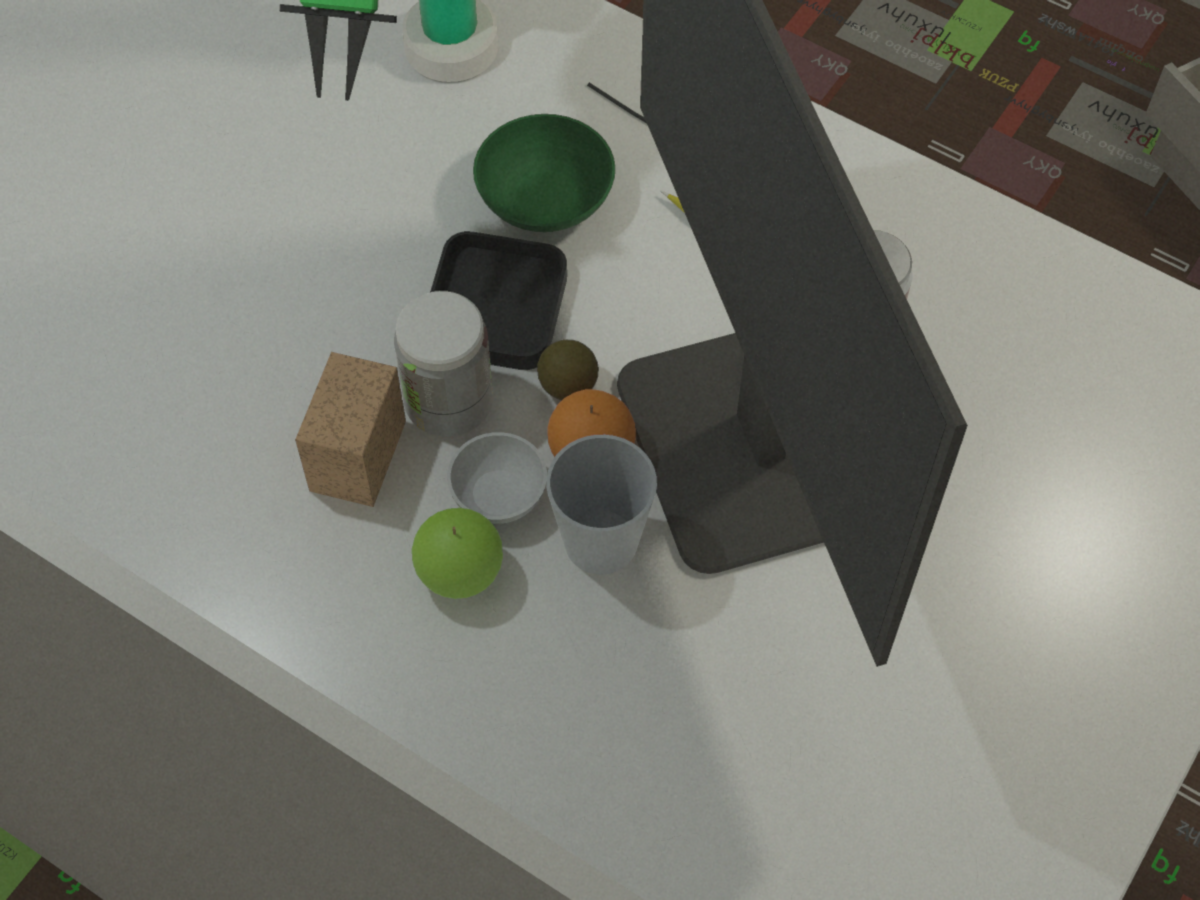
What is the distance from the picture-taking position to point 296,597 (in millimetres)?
1555

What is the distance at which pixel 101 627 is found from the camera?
42.43 inches

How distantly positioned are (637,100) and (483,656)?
0.606 meters

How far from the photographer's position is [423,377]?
1547 mm

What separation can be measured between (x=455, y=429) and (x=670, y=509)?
0.200 meters

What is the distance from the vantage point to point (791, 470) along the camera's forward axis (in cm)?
160.6

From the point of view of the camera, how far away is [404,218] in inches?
68.98

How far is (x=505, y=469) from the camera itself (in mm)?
1611

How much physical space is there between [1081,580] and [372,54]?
857 millimetres

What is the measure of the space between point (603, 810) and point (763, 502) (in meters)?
0.303

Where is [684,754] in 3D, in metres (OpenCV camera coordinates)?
(0.067, 0.243, 1.487)

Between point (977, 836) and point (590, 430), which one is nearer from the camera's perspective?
point (977, 836)

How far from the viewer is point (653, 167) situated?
5.851ft

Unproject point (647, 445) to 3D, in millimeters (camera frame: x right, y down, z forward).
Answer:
(41, -4, 1618)

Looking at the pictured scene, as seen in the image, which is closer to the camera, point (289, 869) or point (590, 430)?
point (289, 869)

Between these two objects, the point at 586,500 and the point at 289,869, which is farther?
the point at 586,500

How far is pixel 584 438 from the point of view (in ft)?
4.961

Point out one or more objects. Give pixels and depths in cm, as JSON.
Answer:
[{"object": "jar", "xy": [443, 363], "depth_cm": 153.1}]
